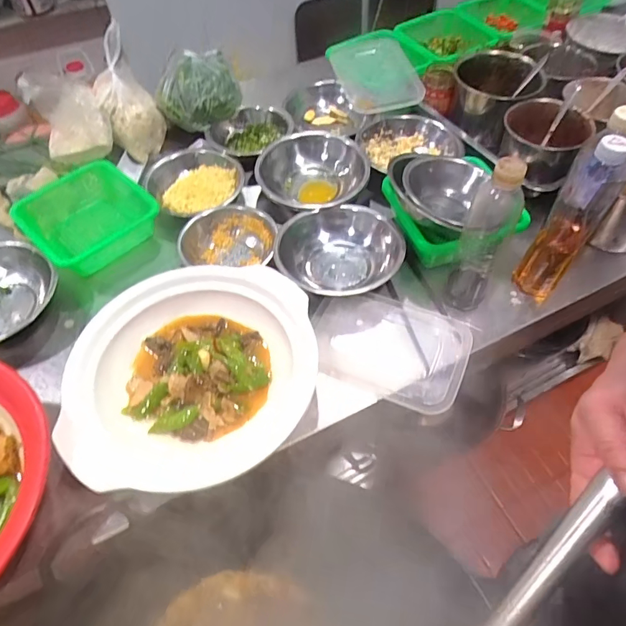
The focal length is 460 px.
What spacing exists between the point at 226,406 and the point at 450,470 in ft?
3.196

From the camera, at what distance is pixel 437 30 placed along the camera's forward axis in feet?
3.232

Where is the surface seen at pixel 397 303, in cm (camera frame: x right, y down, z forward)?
(12.0, -1.3, 65.2)

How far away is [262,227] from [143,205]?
19.4 cm

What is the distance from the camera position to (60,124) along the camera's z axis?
2.637 feet

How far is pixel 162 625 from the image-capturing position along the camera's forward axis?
0.496m

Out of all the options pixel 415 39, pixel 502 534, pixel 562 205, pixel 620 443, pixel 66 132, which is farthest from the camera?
pixel 502 534

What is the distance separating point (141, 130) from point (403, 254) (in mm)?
528

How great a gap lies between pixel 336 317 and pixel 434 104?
513 mm

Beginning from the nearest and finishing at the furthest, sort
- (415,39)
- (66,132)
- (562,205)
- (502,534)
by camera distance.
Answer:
(562,205), (66,132), (415,39), (502,534)

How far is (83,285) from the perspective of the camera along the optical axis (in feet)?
2.322

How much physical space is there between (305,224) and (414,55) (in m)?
0.469

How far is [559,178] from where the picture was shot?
2.506 ft

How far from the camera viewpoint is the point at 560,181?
0.760 metres

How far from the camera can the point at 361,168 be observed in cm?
77.6

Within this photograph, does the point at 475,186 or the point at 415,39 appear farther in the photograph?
the point at 415,39

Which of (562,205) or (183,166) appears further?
(183,166)

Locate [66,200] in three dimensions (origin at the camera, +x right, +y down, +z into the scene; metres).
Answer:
(-0.415, -0.189, 0.772)

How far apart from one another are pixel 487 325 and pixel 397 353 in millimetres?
145

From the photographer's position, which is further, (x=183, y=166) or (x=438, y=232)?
(x=183, y=166)

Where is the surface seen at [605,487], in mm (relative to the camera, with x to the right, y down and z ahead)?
(200, 119, 313)

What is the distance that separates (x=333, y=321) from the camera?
2.105 feet

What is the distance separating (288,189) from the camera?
2.663ft
